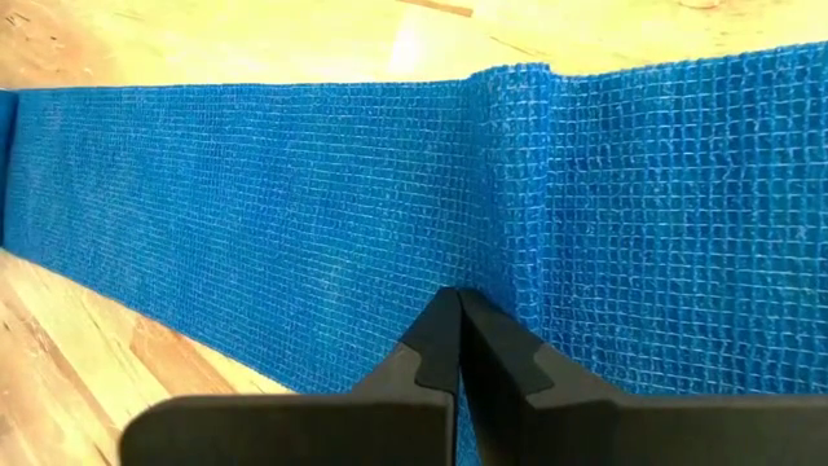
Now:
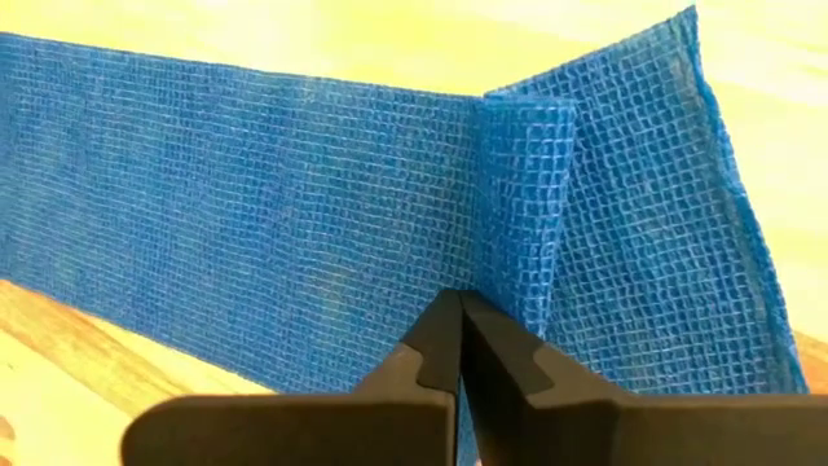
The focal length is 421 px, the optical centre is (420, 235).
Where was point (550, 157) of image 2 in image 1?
moved
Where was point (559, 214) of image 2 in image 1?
moved
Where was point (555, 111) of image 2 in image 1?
moved
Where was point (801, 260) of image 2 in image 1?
out of view
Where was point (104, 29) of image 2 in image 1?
[227, 66]
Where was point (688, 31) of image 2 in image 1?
out of view
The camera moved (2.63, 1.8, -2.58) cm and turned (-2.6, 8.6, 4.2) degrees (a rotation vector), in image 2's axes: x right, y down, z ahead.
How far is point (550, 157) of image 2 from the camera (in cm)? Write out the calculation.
Same point in image 1: it moved, so can't triangulate
Estimated depth ≈ 9.3 cm
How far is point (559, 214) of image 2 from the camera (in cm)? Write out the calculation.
Same point in image 1: it moved, so can't triangulate
Estimated depth ≈ 9.7 cm
